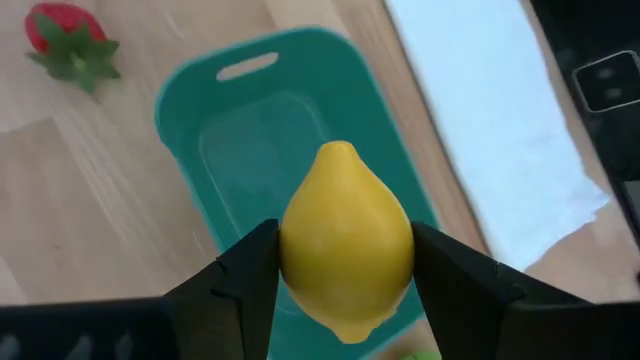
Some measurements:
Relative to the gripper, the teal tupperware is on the left.
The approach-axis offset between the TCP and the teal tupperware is 10.1 centimeters.
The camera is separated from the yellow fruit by 9.3 centimeters.
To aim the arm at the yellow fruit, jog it 0.3 centimeters left and 1.1 centimeters up.
